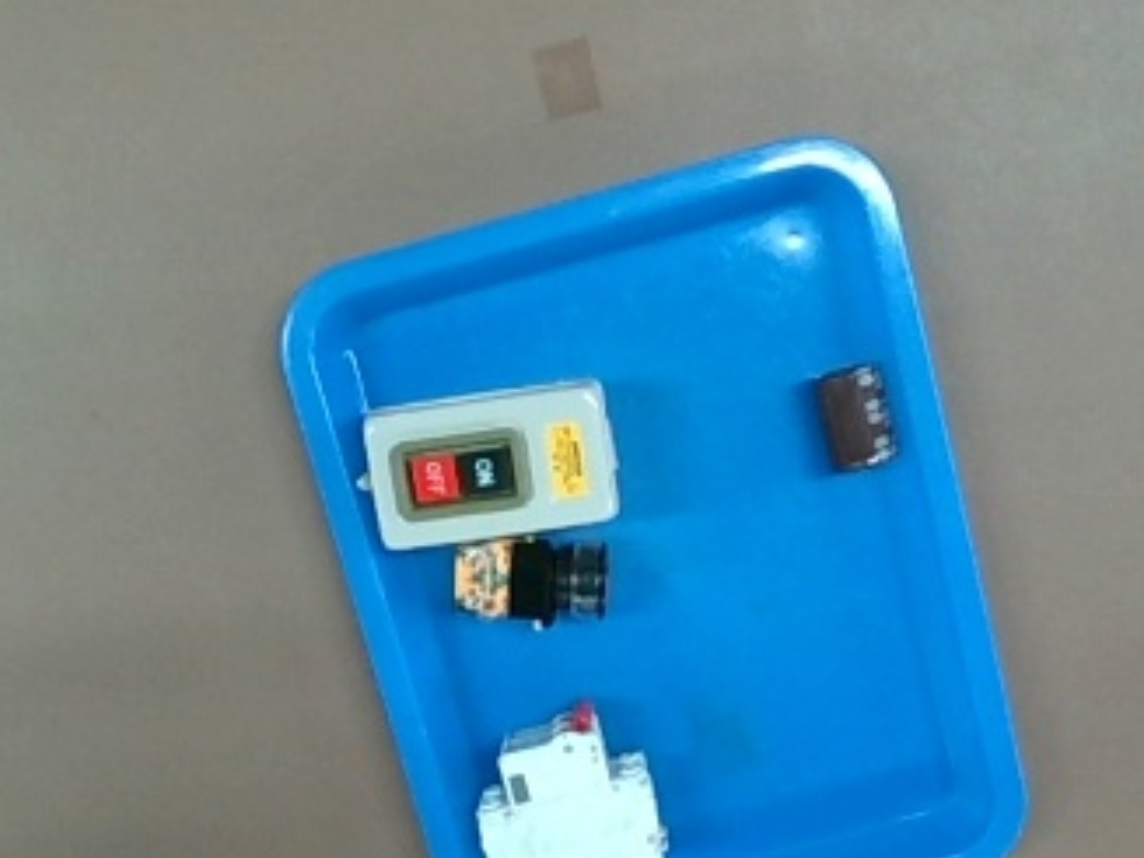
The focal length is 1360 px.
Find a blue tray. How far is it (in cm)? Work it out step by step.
Pixel: (788, 649)
Edge pixels: (368, 640), (958, 489)
Apparent size = sqrt((958 - 368)^2 + (640 - 489)^2) = 609 px
Physical size: about 26.3 cm
Distance = focal length * physical size / apparent size = 1360 * 26.3 / 609 = 58.7 cm
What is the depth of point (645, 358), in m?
0.599
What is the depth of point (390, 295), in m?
0.581
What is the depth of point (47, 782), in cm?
63.6
